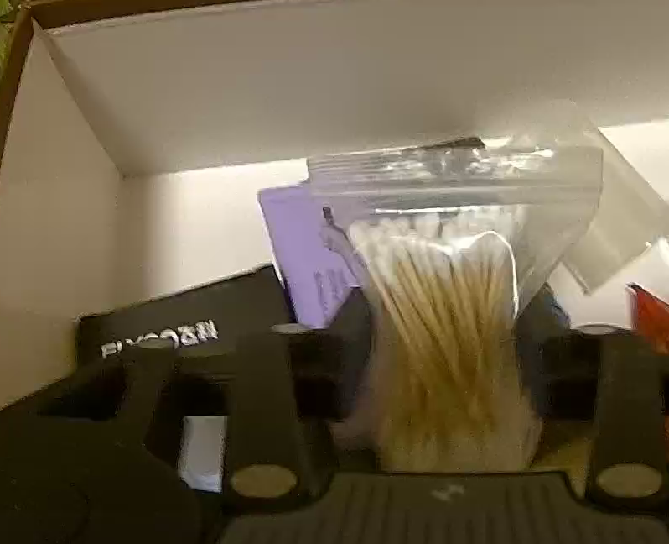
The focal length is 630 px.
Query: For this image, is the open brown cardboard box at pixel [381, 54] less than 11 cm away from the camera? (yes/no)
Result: no
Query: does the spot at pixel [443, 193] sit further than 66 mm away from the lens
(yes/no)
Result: yes
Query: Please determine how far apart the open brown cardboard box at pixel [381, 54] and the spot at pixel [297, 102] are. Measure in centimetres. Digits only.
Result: 4.2
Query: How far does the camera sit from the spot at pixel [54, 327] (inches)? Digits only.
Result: 8.0
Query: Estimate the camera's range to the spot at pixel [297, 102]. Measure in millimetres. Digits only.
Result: 244
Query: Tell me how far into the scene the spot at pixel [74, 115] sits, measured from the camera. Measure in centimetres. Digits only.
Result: 23.0
